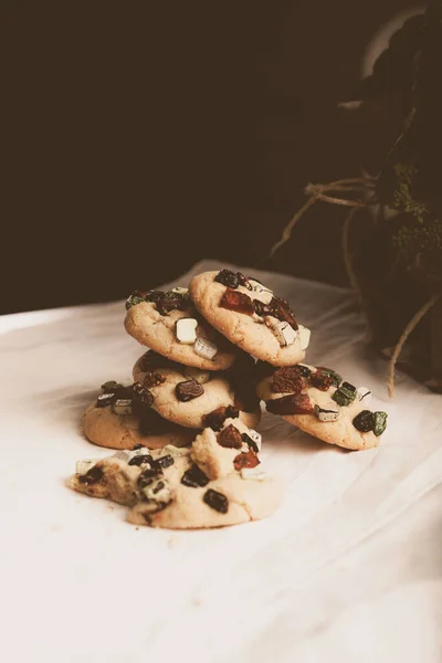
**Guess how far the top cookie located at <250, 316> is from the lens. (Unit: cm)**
About 60 centimeters.

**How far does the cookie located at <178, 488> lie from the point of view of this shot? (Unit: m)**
About 0.54 meters.

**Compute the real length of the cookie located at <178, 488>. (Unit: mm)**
About 97 millimeters.

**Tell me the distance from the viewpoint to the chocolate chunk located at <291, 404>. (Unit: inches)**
About 24 inches.

